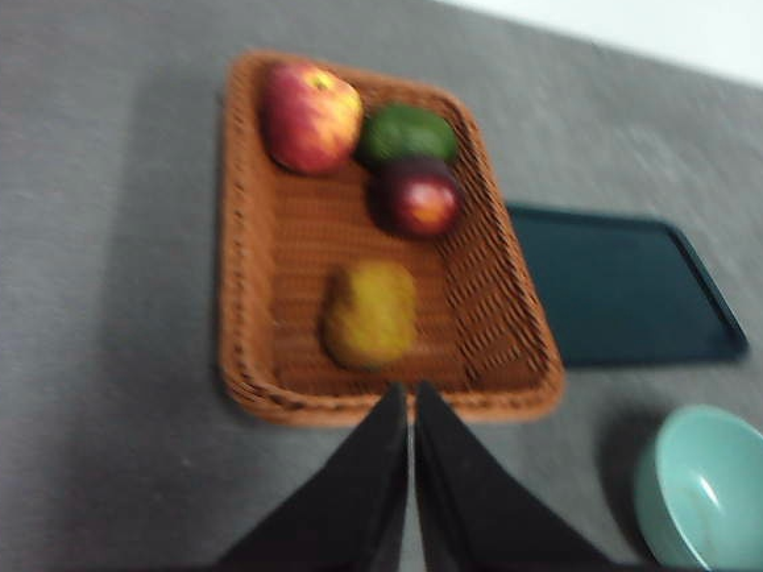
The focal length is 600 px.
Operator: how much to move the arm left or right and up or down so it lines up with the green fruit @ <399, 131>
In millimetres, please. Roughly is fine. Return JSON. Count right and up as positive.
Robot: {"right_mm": -10, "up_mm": 2}
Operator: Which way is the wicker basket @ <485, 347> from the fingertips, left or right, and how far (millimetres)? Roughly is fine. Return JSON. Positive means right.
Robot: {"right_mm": 48}
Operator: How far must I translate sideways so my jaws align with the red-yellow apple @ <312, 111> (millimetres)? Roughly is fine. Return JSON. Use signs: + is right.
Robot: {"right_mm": -68}
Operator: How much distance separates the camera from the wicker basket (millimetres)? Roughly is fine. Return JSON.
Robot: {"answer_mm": 396}
